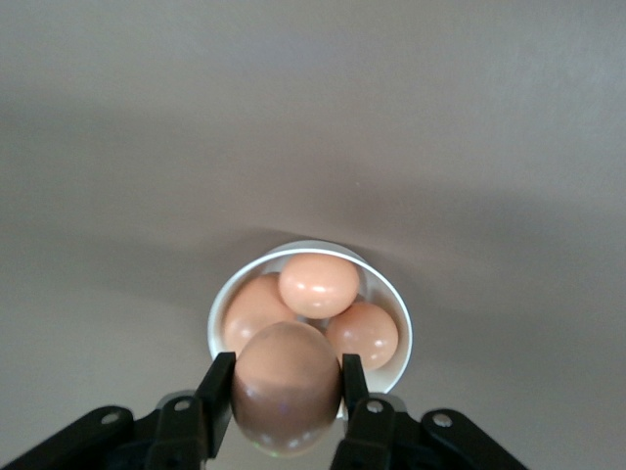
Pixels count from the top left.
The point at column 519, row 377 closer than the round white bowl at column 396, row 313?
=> No
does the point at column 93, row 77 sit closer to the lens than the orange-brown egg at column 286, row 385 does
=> No
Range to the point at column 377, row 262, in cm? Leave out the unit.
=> 25.4
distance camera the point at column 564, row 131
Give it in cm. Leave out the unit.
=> 22.2
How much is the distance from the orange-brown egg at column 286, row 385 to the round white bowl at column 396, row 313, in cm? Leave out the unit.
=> 10.8
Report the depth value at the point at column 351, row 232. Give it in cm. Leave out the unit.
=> 24.7
